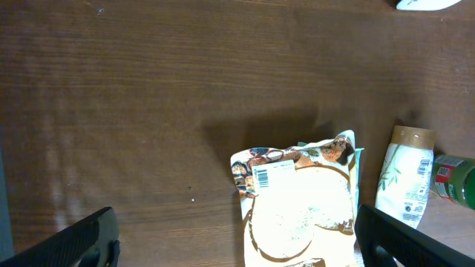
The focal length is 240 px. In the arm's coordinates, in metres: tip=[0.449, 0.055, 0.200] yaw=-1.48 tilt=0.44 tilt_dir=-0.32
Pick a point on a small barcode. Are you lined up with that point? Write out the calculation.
Small barcode: at (261, 173)
Where the gripper would land: (205, 152)
Error right in the picture ~ 0.062 m
Error up in the picture ~ -0.021 m
Picture right, in the arm's axes = (cos(yaw), sin(yaw)) = (cos(-1.48), sin(-1.48)) = (0.091, -0.996)
Picture up, in the arm's axes = (-sin(yaw), cos(yaw)) = (0.996, 0.091)
Move = error right * picture right + error up * picture up = 0.062 * (0.091, -0.996) + (-0.021) * (0.996, 0.091) = (-0.015, -0.064) m
Target = tip + move = (0.449, 0.055) + (-0.015, -0.064) = (0.434, -0.009) m
Length of the move = sqrt((-0.015)**2 + (-0.064)**2) = 0.066 m
Lined up (within 0.02 m)? 0.066 >= 0.02, so no
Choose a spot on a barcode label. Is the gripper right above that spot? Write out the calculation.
Barcode label: at (424, 163)
Where the gripper would land: (205, 152)
Error right in the picture ~ 0.279 m
Error up in the picture ~ -0.013 m
Picture right, in the arm's axes = (cos(yaw), sin(yaw)) = (cos(-1.48), sin(-1.48)) = (0.091, -0.996)
Picture up, in the arm's axes = (-sin(yaw), cos(yaw)) = (0.996, 0.091)
Move = error right * picture right + error up * picture up = 0.279 * (0.091, -0.996) + (-0.013) * (0.996, 0.091) = (0.012, -0.279) m
Target = tip + move = (0.449, 0.055) + (0.012, -0.279) = (0.461, -0.224) m
Length of the move = sqrt(0.012**2 + (-0.279)**2) = 0.279 m
Lined up (within 0.02 m)? 0.279 >= 0.02, so no
